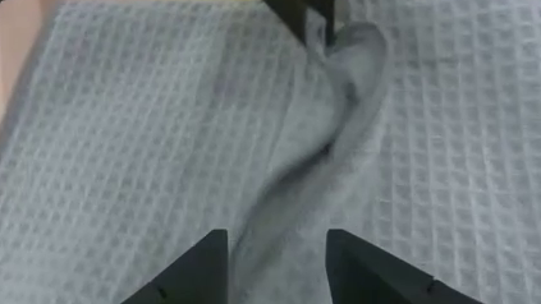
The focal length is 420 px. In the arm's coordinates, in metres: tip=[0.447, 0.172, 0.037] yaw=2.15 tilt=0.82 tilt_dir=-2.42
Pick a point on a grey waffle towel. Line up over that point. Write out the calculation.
Grey waffle towel: pixel (175, 114)
Spot straight below the gripper: (286, 281)
Offset right in the picture ~ -0.049 m
Offset up in the picture ~ 0.080 m
Picture right, in the arm's axes = (cos(yaw), sin(yaw)) = (cos(2.15), sin(2.15)) = (-0.547, 0.837)
Picture up, in the arm's axes = (-sin(yaw), cos(yaw)) = (-0.837, -0.547)
Move = offset right * picture right + offset up * picture up = -0.049 * (-0.547, 0.837) + 0.080 * (-0.837, -0.547) = (-0.040, -0.085) m
Goal = tip + move = (0.447, 0.172) + (-0.040, -0.085) = (0.407, 0.087) m
Length of the move = sqrt((-0.040)**2 + (-0.085)**2) = 0.094 m
Already lined up (within 0.02 m)? 0.094 >= 0.02, so no
